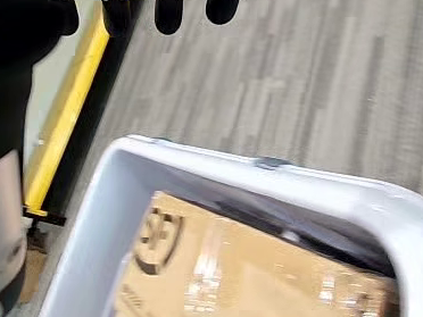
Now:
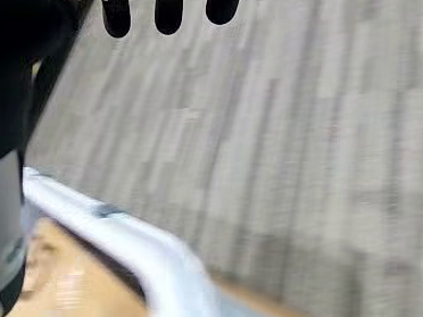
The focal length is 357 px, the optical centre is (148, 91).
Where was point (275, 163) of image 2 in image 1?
[388, 127]
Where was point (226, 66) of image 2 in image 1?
[314, 29]
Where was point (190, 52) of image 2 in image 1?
[268, 20]
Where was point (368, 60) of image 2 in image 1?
out of view
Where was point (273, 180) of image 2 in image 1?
[387, 146]
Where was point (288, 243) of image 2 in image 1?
hidden
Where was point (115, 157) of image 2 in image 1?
[190, 135]
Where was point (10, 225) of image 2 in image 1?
on the gripper
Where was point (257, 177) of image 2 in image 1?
[365, 145]
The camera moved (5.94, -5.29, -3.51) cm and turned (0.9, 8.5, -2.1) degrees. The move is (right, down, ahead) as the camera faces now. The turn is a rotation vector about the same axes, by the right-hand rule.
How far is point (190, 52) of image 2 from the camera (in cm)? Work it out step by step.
Same point in image 1: (268, 20)
Lens distortion: small
Corrected for the turn = (268, 20) rotated by (-0.9, -8.5, 2.1) degrees = (213, 32)
Parallax in x = 213 - 190 = 23 px
Pixels from centre = 213 - 148 = 65 px
Depth = (focal length * move right - pixels from centre * move ahead) / parallax = (357 * 5.94 - 65 * (-3.51)) / 23 = (2120.58 - (-228.15)) / 23 = 2348.73 / 23 = 102.1 cm
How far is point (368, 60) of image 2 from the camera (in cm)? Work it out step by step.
Same point in image 1: out of view, so can't triangulate
Depth ≈ 63.7 cm
